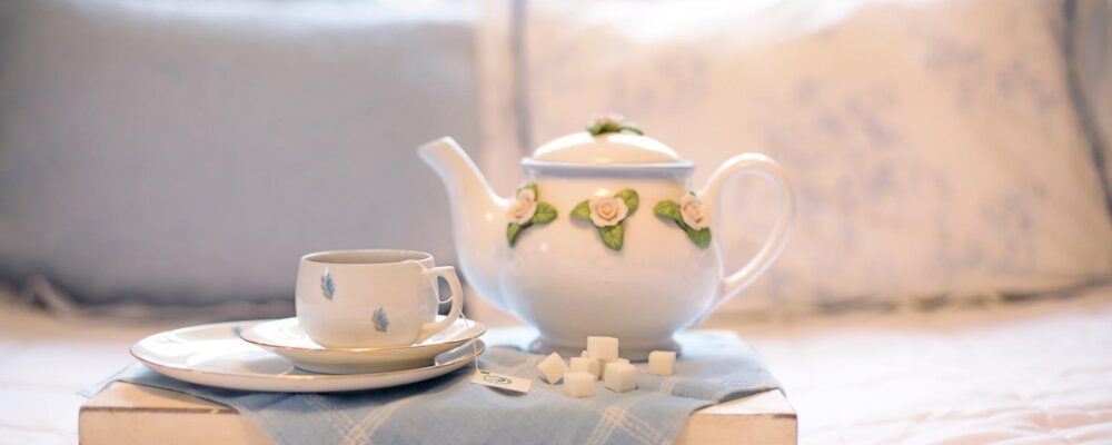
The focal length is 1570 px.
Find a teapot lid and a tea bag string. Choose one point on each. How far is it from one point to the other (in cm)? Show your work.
Teapot lid: pixel (606, 145), depth ~ 103.1 cm
Tea bag string: pixel (467, 329), depth ~ 100.8 cm
Gap in the image plane ~ 15.0 cm
Depth gap = 103.1 - 100.8 = 2.3 cm
Distance = sqrt(gap in the image plane**2 + depth gap**2) = sqrt(15.0**2 + 2.3**2) = 15.2 cm
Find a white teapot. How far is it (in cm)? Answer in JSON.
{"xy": [602, 238], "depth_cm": 100.4}
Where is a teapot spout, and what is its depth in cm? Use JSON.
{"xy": [470, 215], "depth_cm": 109.1}
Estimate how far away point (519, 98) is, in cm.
142.3
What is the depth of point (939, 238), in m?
1.416
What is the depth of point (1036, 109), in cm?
143.5
